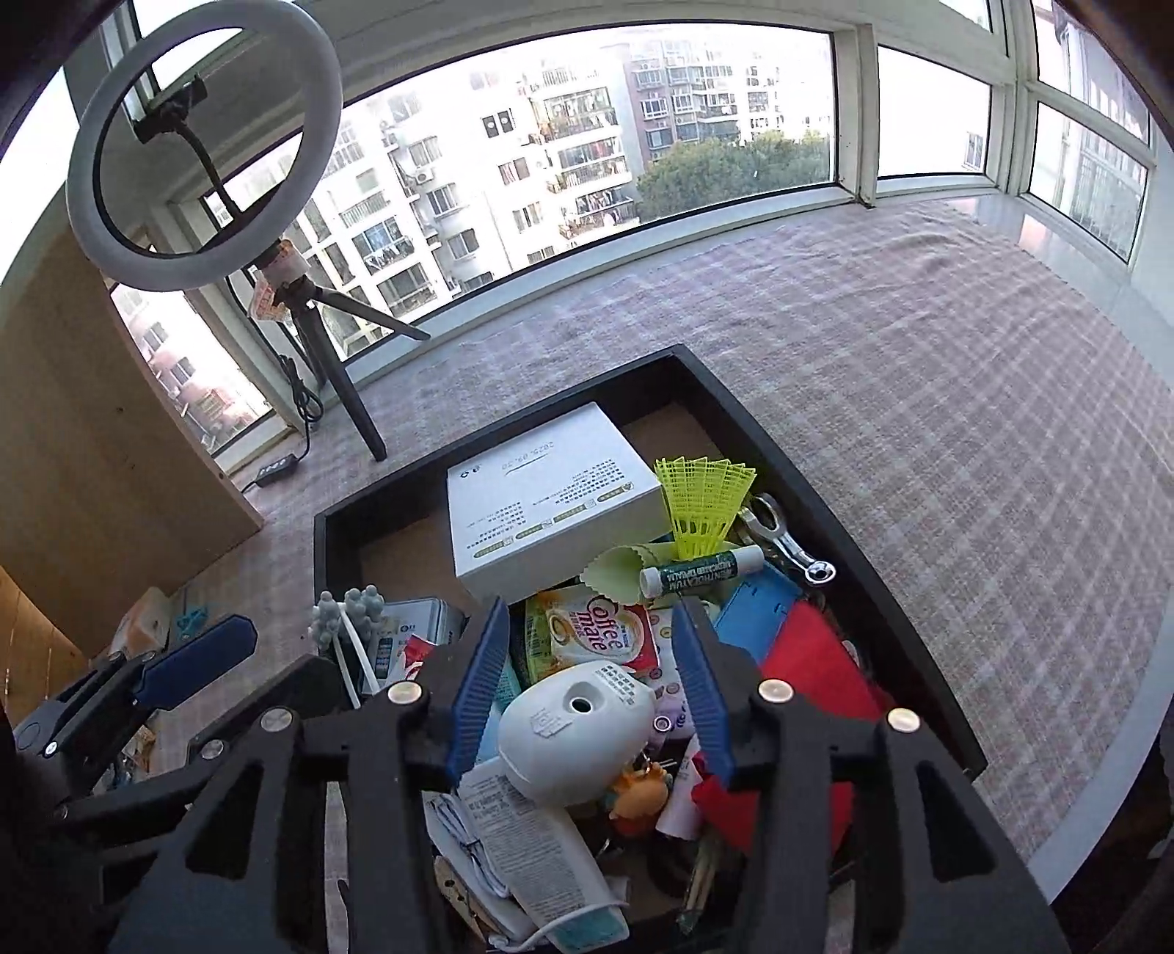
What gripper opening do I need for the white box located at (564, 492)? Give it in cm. 11.8 cm
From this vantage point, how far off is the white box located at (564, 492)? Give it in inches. 10.0 in
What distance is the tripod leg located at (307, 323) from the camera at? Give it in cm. 32.3 cm
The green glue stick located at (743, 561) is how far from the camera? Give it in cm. 23.8 cm
